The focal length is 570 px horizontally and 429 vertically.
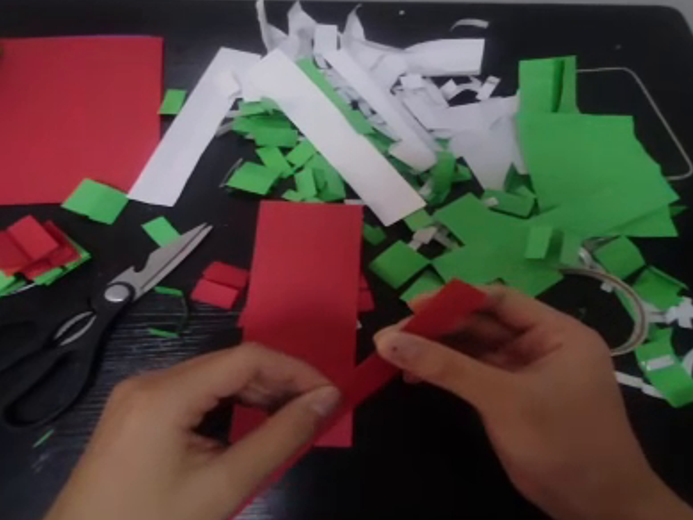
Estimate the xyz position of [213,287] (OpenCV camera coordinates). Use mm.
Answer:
(-91, 23, 392)

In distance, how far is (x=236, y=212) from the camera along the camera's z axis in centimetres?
41.6

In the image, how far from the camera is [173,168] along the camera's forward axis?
0.421 metres

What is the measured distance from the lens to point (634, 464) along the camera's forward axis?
24.6 centimetres

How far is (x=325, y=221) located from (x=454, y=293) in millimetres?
165

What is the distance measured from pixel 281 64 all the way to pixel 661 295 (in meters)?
0.366

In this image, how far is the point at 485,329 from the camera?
0.919 feet

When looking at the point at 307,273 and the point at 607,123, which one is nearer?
the point at 307,273

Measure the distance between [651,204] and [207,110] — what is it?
361 millimetres

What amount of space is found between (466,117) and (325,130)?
122mm

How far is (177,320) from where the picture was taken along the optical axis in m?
0.382

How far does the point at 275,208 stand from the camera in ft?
1.330

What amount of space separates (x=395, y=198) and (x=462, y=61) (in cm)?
19.1

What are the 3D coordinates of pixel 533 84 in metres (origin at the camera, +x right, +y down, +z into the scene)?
(0.150, -0.186, 0.433)

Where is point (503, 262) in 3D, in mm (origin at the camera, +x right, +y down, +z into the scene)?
(112, 1, 407)

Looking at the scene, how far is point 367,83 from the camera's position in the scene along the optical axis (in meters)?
0.448

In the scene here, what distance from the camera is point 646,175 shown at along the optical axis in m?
0.436

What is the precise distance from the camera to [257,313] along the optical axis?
0.377 metres

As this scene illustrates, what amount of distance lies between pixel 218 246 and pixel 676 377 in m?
0.334
